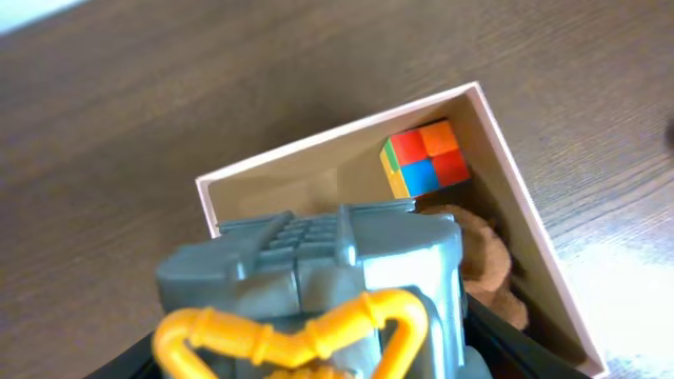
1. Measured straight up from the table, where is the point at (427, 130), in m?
It's 0.054 meters up.
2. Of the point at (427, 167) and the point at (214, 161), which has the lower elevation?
The point at (214, 161) is lower.
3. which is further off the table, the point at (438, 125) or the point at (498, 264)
It's the point at (498, 264).
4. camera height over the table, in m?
The camera is at 0.301 meters.
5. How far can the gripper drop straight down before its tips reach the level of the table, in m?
I'd estimate 0.202 meters.
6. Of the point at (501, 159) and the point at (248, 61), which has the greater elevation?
The point at (501, 159) is higher.
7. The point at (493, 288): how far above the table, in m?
Its height is 0.084 meters.
